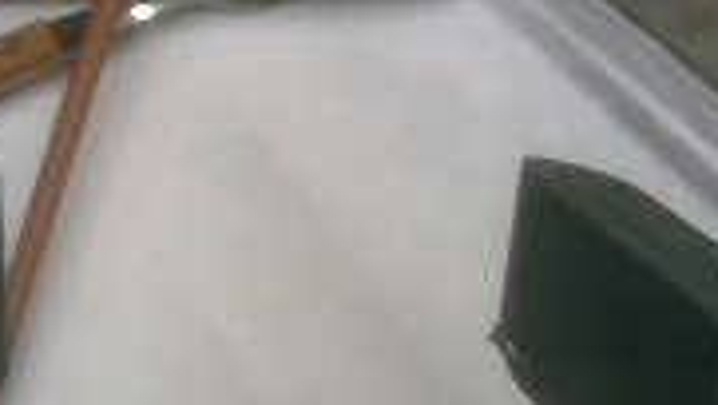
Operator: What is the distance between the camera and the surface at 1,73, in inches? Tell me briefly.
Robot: Along the camera's viewing axis, the surface at 1,73 is 8.0 inches out.
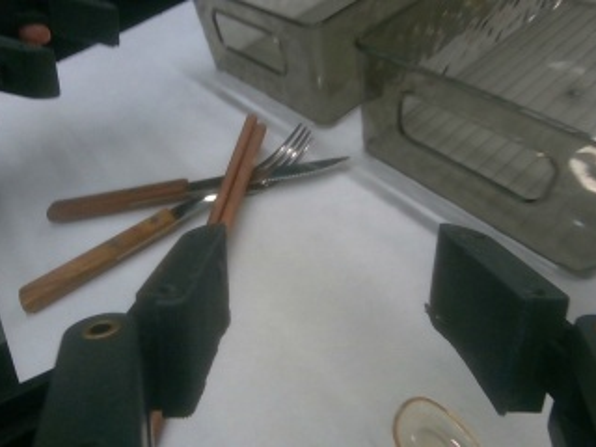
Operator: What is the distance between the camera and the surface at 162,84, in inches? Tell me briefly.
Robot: Along the camera's viewing axis, the surface at 162,84 is 14.4 inches out.
